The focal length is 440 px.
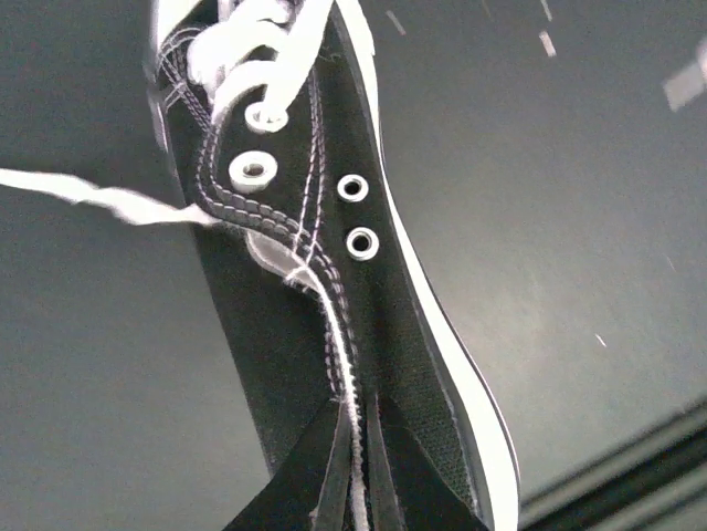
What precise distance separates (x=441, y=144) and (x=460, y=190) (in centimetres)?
2.6

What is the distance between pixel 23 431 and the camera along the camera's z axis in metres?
0.216

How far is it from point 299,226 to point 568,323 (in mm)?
204

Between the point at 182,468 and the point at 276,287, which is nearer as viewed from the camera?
the point at 276,287

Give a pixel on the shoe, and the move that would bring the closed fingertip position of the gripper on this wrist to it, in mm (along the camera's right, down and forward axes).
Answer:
(320, 277), offset (-8, -31, -5)

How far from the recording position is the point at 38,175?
0.663 ft

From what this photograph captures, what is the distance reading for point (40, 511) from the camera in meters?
0.222

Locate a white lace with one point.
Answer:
(99,201)

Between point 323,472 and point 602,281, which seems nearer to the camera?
point 323,472

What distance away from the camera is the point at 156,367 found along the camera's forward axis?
219 millimetres

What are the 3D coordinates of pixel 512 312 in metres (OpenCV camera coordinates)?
(0.087, 0.024, 0.239)

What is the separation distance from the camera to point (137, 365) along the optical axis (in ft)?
0.716

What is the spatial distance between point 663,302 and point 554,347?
7.2 centimetres

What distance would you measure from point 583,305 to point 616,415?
2.82 inches

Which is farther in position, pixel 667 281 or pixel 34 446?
pixel 667 281

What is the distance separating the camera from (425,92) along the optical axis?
219 millimetres

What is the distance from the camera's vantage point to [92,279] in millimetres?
211

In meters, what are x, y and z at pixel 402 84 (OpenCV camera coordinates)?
(0.024, -0.092, 0.217)

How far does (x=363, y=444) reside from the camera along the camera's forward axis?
82mm
